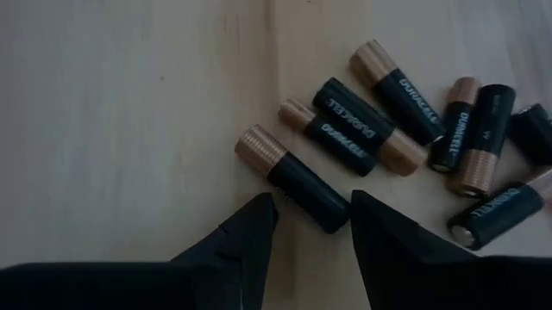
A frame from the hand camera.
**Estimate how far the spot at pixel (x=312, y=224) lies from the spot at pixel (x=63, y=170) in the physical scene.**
9.8 centimetres

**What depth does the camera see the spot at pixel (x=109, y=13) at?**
12.3 centimetres

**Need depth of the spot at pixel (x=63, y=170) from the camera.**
10.7 centimetres

